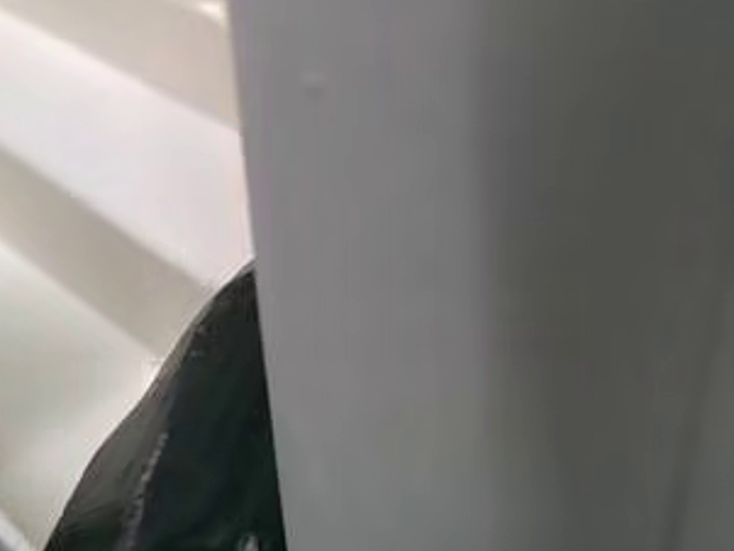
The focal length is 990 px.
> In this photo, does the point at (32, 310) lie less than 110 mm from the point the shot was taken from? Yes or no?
No
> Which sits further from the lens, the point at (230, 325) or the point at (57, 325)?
The point at (57, 325)
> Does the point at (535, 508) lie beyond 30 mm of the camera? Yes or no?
Yes
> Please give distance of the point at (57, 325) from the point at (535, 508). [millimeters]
168 mm
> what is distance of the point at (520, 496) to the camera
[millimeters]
54 mm
